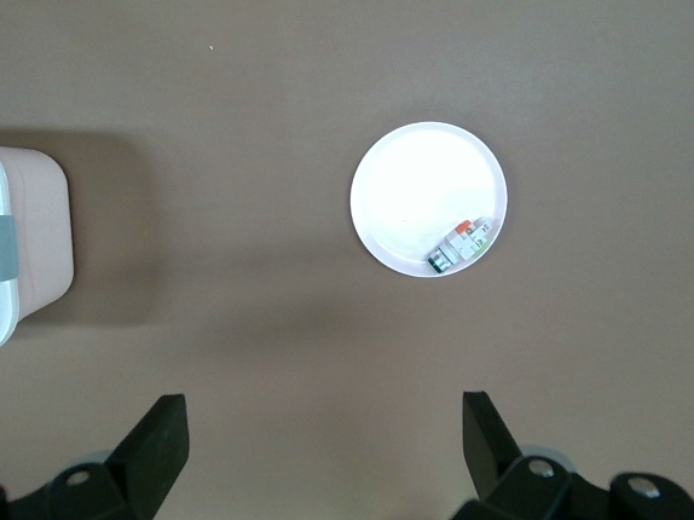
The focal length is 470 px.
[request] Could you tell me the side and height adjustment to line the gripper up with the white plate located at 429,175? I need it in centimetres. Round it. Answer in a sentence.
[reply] Correction is 10 centimetres to the right and 8 centimetres up.
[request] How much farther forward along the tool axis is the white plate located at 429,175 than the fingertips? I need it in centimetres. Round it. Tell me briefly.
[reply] 41 centimetres in the pointing direction.
